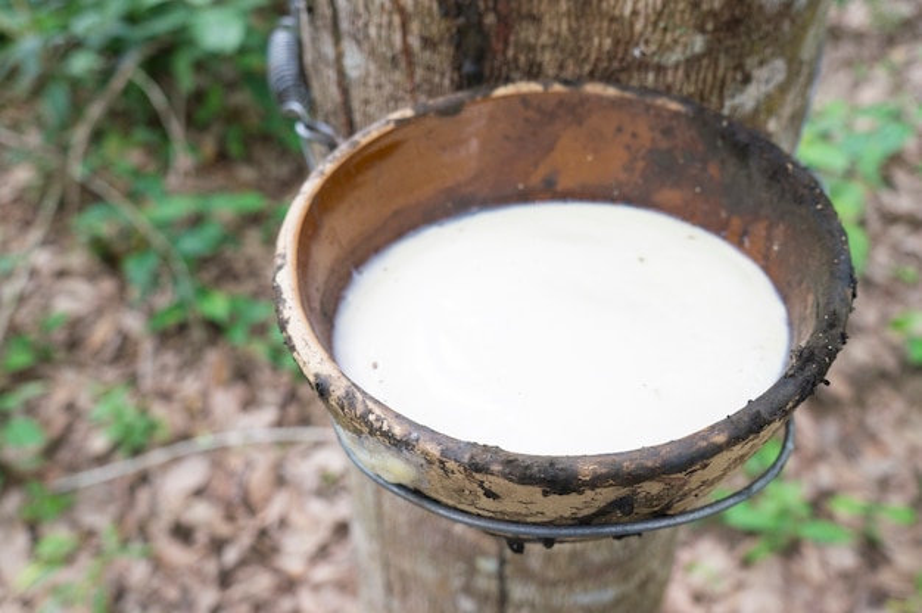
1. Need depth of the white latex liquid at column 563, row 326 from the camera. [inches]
Roughly 13.0 in.
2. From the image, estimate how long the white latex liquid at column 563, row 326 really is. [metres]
Roughly 0.120 m.
